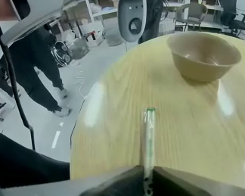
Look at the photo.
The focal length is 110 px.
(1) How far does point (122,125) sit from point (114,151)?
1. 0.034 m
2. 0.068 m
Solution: 1. 0.034 m
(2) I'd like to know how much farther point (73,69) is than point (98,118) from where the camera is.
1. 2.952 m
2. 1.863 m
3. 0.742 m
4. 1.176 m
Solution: 2. 1.863 m
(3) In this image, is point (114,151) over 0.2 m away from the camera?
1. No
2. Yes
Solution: 1. No
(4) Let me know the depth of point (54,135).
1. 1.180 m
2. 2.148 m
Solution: 1. 1.180 m
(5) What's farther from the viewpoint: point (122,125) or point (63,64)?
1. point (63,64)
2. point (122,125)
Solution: 1. point (63,64)
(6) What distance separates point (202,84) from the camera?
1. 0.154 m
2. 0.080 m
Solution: 1. 0.154 m
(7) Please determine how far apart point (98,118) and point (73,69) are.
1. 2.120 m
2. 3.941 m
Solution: 1. 2.120 m
